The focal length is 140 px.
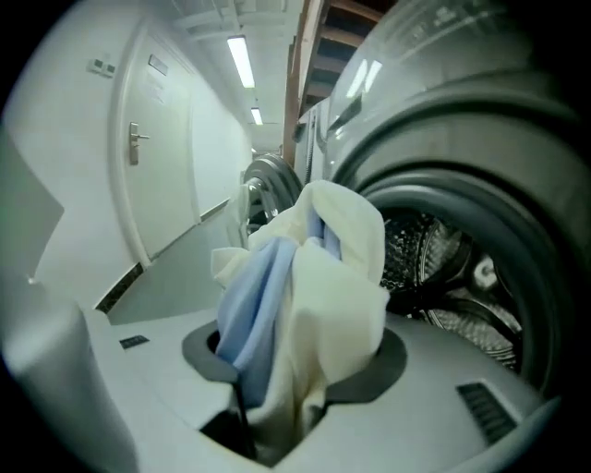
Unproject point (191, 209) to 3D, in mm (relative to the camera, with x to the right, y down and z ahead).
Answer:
(-1358, -312, 1548)

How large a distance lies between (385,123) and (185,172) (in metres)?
1.992

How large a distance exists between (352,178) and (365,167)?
0.111ft

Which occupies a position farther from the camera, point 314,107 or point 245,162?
point 245,162

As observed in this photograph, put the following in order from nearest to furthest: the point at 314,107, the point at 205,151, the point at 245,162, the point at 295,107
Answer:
the point at 314,107
the point at 295,107
the point at 205,151
the point at 245,162

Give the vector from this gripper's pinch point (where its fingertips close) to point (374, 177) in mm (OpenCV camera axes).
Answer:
(96, -116, 34)

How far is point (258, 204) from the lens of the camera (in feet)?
1.222

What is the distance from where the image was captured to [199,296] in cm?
69.2

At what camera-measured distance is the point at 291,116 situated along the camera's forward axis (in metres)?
1.280

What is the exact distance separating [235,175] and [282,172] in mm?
3766

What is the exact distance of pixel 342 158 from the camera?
19.8 cm

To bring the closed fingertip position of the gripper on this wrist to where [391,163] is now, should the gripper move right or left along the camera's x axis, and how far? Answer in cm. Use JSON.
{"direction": "right", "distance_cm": 9.8}

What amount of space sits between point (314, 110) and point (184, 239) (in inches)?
65.95

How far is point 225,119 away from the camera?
228.3 cm

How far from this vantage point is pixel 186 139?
1.245 m

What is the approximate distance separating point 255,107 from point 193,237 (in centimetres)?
335.4

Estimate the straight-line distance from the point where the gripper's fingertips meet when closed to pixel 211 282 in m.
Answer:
0.930

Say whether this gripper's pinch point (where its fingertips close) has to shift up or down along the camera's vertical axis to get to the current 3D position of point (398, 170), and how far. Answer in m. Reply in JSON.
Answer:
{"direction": "up", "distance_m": 0.111}

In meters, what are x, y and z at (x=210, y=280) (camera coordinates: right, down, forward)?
(-0.579, 0.318, 0.823)

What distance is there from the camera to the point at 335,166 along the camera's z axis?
0.226 m

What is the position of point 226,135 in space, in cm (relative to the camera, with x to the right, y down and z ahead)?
(-152.1, -214.9, 249.3)

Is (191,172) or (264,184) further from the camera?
(191,172)

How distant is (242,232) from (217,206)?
245.4 centimetres

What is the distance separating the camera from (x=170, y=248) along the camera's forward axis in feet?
3.678

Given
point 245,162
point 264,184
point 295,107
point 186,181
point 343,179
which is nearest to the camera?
point 343,179

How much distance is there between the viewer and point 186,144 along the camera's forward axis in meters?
1.255

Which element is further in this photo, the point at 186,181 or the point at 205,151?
the point at 205,151
